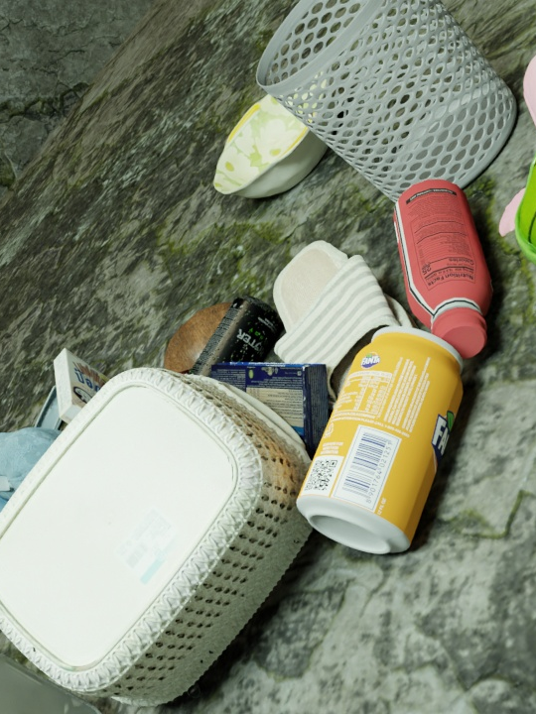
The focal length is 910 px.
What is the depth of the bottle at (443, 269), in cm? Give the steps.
Edge pixels: (431, 179), (463, 358)
Real size ≈ 13.9 cm
Size in pixels = √((463 - 431)² + (358 - 179)²) = 182 px
Distance from the camera = focal length × real size / size in pixels = 910 × 13.9 / 182 = 69.5 cm
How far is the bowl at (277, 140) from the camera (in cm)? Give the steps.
Edge pixels: (289, 110), (218, 192)
Real size ≈ 13.1 cm
Size in pixels = √((289 - 218)² + (192 - 110)²) = 108 px
Distance from the camera = focal length × real size / size in pixels = 910 × 13.1 / 108 = 110.4 cm
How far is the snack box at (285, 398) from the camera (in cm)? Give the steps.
Edge pixels: (211, 365), (317, 447)
Real size ≈ 11.3 cm
Size in pixels = √((317 - 211)² + (447 - 365)²) = 134 px
Distance from the camera = focal length × real size / size in pixels = 910 × 11.3 / 134 = 76.7 cm
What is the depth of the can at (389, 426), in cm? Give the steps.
Edge pixels: (422, 330), (344, 545)
Real size ≈ 15.6 cm
Size in pixels = √((422 - 344)² + (545 - 330)²) = 229 px
Distance from the camera = focal length × real size / size in pixels = 910 × 15.6 / 229 = 62.0 cm
